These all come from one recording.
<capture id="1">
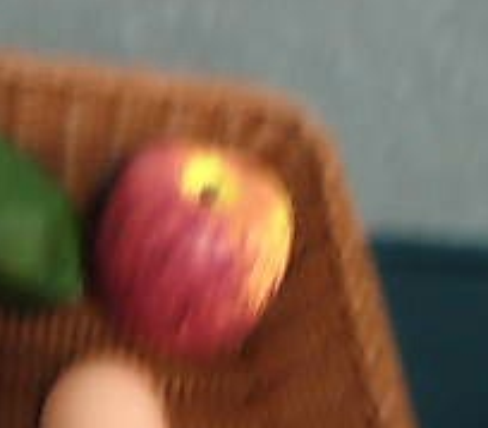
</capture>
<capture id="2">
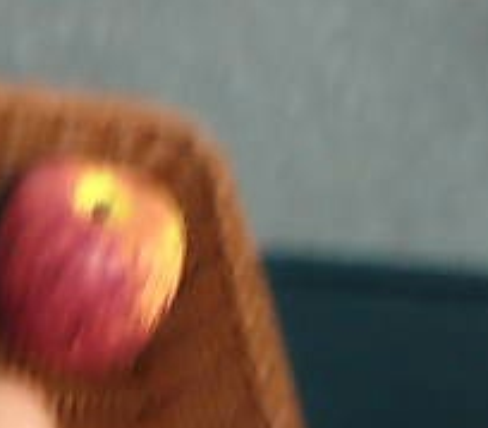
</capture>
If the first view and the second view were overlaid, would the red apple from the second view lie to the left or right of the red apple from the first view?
left
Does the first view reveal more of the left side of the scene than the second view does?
yes
